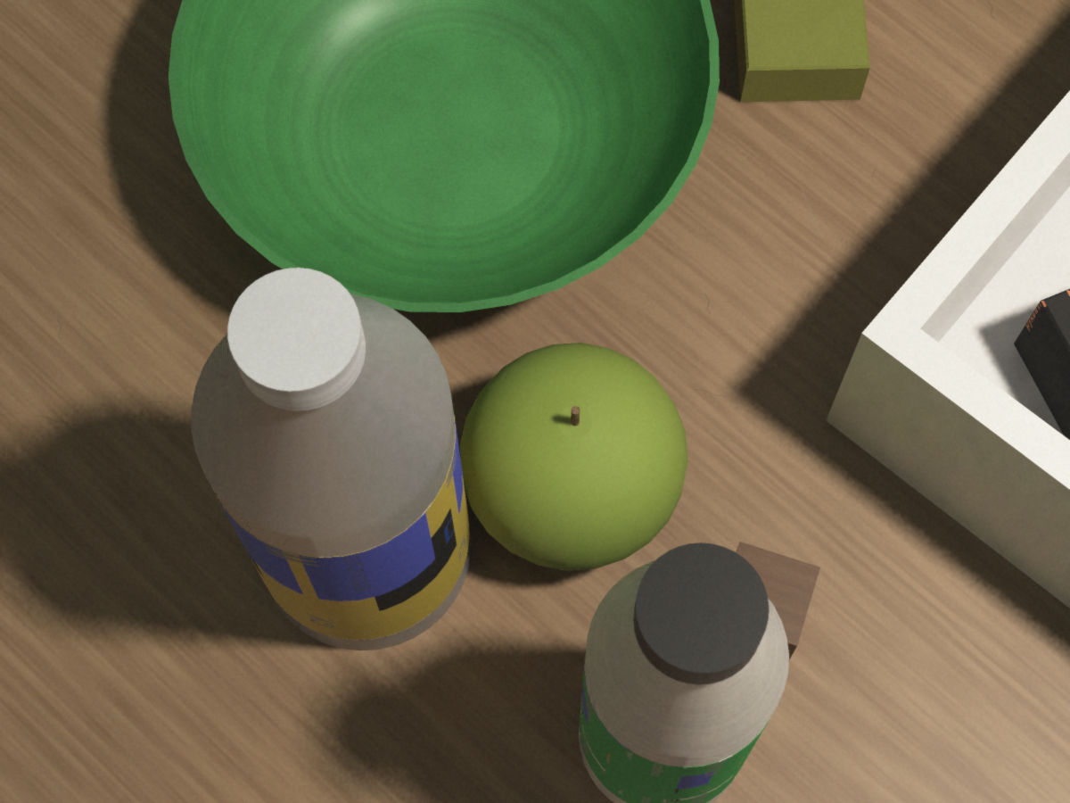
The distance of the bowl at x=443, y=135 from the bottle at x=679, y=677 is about 0.271 meters.
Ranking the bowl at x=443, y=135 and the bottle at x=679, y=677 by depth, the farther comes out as the bowl.
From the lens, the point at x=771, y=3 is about 0.641 meters away.
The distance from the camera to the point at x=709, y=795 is 0.544 meters.
